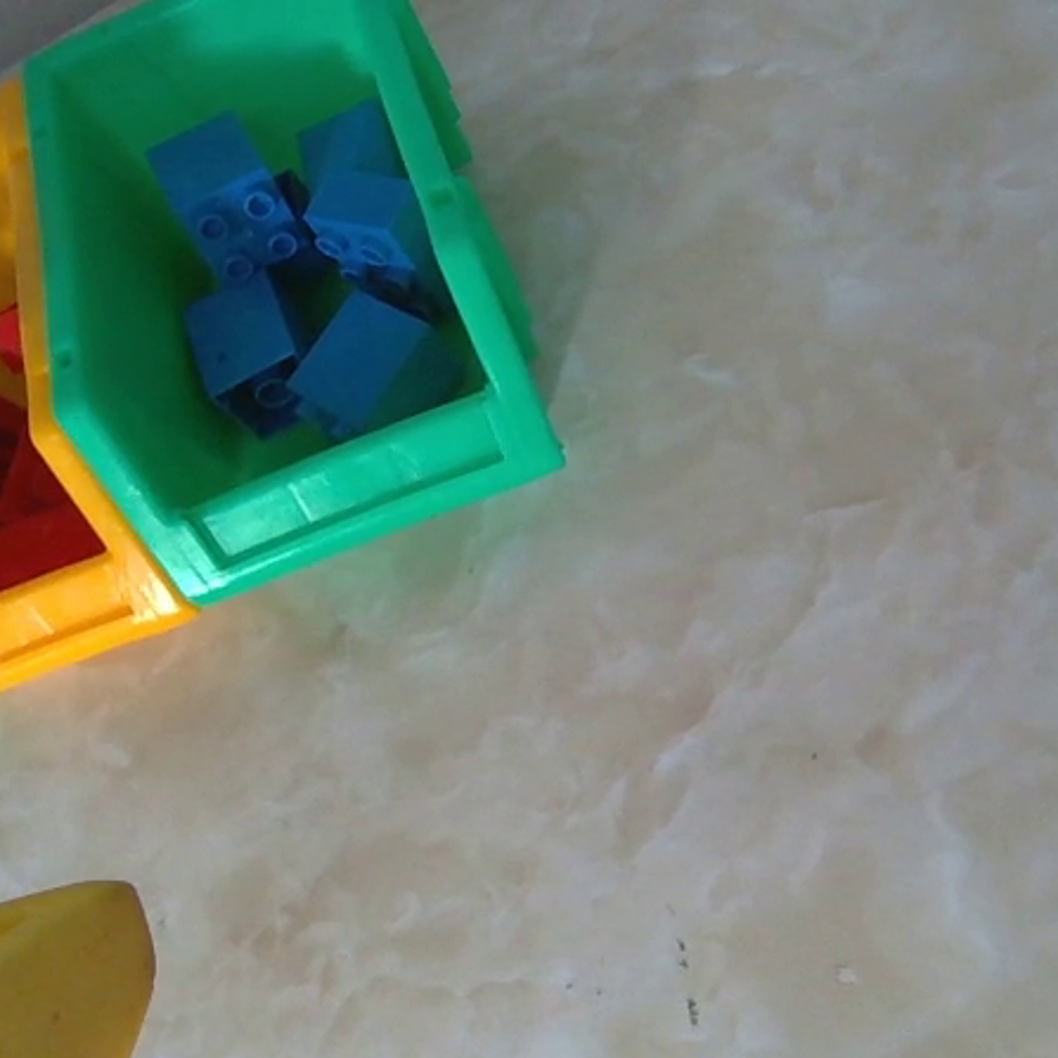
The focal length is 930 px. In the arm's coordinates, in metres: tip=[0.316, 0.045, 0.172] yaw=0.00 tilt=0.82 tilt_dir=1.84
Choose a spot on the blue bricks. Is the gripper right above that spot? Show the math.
Blue bricks: at (285, 249)
Going straight down, the gripper lands at: (776, 907)
Error right in the image ≈ -0.142 m
Error up in the image ≈ 0.203 m
Image right, in the arm's axes = (cos(yaw), sin(yaw)) = (cos(0.00), sin(0.00)) = (1.000, 0.000)
Image up, in the arm's axes = (-sin(yaw), cos(yaw)) = (0.000, 1.000)
Move = error right × image right + error up × image up = -0.142 × (1.000, 0.000) + 0.203 × (0.000, 1.000) = (-0.142, 0.203) m
Goal = tip + move = (0.316, 0.045) + (-0.142, 0.203) = (0.174, 0.248) m
Distance to move = √((-0.142)² + 0.203²) = 0.248 m
Lined up (within 0.02 m)? 0.248 ≥ 0.02, so no
